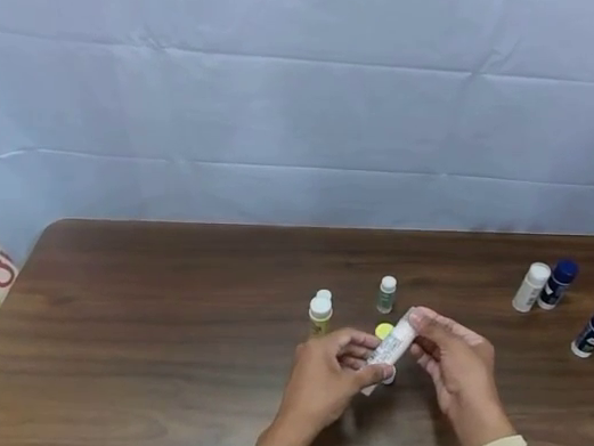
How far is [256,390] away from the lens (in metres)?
0.703

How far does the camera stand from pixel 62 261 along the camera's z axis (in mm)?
863

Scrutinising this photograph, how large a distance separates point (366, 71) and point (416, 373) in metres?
0.413

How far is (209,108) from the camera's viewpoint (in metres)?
0.657

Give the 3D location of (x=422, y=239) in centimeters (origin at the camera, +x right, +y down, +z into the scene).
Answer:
(19.9, 2.9, 85.3)

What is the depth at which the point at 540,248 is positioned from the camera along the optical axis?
32.55 inches

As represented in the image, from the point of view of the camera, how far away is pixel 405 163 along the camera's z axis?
2.302ft

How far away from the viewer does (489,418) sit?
19.08 inches

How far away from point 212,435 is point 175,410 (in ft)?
0.192

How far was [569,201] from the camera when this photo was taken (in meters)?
0.762

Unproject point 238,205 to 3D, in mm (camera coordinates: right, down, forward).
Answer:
(-84, -31, 817)

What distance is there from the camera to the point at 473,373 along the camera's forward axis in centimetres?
50.5

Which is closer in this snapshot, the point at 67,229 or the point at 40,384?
the point at 40,384

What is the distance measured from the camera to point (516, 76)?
1.856 ft

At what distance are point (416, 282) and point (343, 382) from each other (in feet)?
0.946

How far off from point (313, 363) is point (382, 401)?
7.33 inches

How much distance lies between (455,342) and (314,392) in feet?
0.474

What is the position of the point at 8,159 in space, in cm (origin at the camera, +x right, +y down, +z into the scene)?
(-39.1, -9.9, 78.3)

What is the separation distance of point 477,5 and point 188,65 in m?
0.317
